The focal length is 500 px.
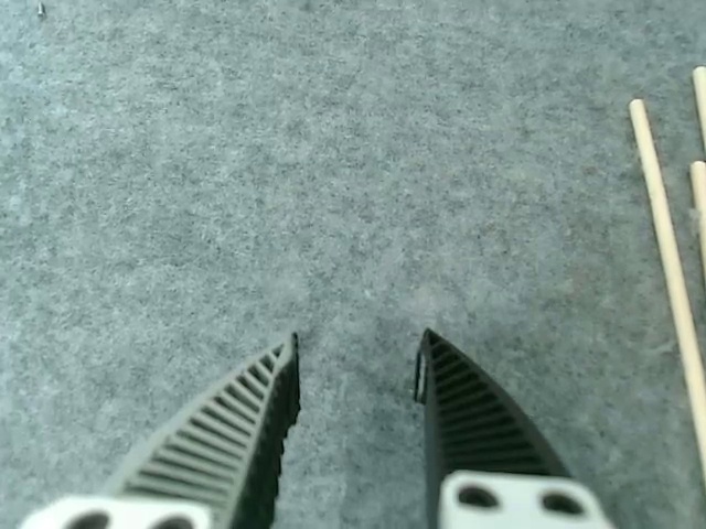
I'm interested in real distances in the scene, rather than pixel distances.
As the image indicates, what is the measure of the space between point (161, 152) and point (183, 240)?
4.4cm

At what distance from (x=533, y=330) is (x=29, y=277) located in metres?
0.193

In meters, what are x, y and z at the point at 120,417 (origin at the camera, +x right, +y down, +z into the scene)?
(-0.081, 0.053, 0.176)

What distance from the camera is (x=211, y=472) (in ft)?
0.278

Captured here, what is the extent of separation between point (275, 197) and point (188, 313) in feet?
0.189

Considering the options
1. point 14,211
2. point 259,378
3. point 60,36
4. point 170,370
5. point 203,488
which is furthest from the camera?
point 60,36

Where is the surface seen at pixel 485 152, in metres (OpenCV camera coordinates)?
(0.057, -0.048, 0.211)

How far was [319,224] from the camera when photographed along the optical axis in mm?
200

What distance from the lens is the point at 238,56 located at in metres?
0.232

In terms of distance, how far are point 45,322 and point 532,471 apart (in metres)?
0.179

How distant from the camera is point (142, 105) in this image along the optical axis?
0.729ft

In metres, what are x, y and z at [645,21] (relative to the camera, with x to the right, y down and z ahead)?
(0.140, -0.116, 0.237)

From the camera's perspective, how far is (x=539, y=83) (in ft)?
0.735

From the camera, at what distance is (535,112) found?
218 mm

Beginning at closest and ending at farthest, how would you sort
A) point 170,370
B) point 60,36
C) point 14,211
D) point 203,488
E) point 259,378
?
point 203,488 < point 259,378 < point 170,370 < point 14,211 < point 60,36

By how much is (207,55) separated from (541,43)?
0.155 metres

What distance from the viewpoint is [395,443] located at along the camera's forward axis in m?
0.171

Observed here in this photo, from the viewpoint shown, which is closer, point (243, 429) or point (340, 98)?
point (243, 429)

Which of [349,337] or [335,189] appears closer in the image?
[349,337]

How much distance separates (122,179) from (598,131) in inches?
7.97

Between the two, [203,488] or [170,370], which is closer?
[203,488]

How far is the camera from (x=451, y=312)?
0.186 m

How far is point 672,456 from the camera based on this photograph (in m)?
0.168
